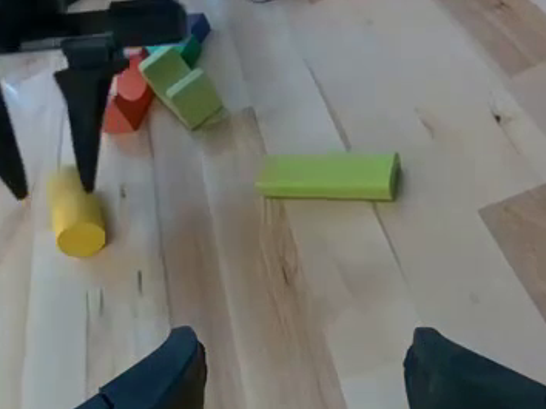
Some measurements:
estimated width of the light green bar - 1 inch
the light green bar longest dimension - 3 inches
